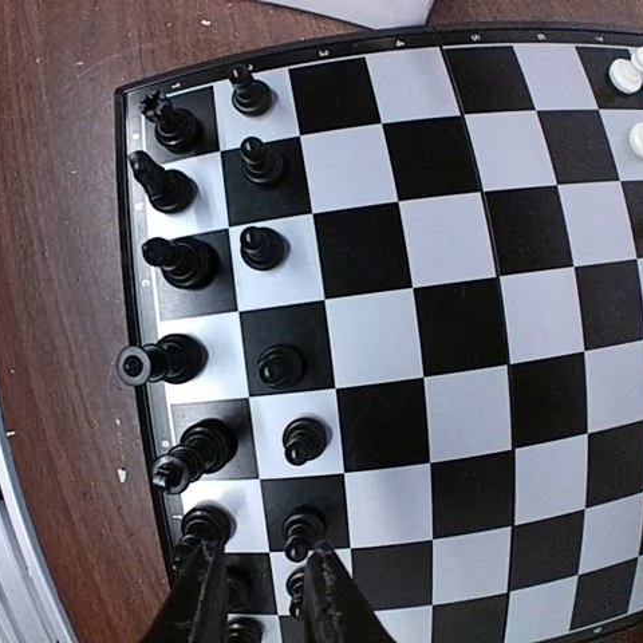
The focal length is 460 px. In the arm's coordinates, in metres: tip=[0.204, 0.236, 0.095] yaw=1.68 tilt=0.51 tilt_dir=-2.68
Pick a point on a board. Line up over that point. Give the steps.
Board: at (466, 287)
Going straight down, the gripper lands at: (299, 478)
Error right in the image ≈ 0.061 m
Error up in the image ≈ 0.068 m
Image right, in the arm's axes = (cos(yaw), sin(yaw)) = (cos(1.68), sin(1.68)) = (-0.109, 0.994)
Image up, in the arm's axes = (-sin(yaw), cos(yaw)) = (-0.994, -0.109)
Move = error right * image right + error up * image up = 0.061 * (-0.109, 0.994) + 0.068 * (-0.994, -0.109) = (-0.074, 0.053) m
Target = tip + move = (0.204, 0.236) + (-0.074, 0.053) = (0.130, 0.289) m
Distance to move = sqrt((-0.074)^2 + 0.053^2) = 0.091 m
Lined up before the move (within 0.02 m)? 0.091 >= 0.02, so no
